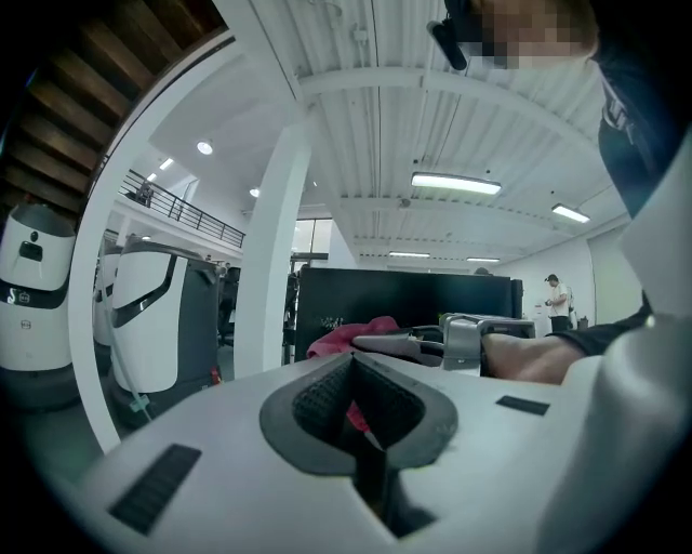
**How much distance separates the camera from pixel (346, 199)?**
Roughly 269.0 cm

**Determine the distance from the cloth seen at (351, 334) to the fridge seen at (400, 298).**
Roughly 9.0 cm

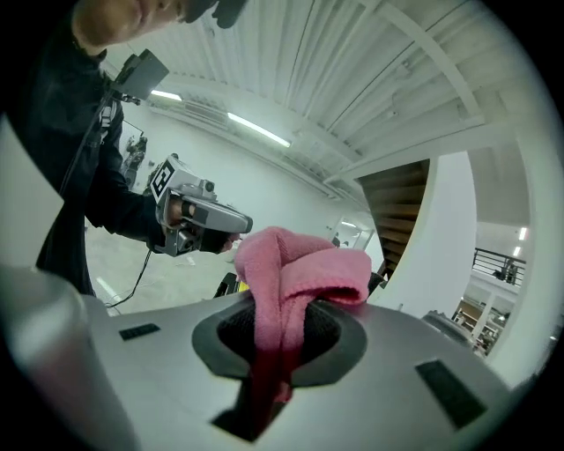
**How much distance separates the camera from pixel (269, 186)?**
Roughly 332.2 cm

**Determine the distance from pixel (330, 234) to pixel (195, 142).**
Roughly 455.2 cm

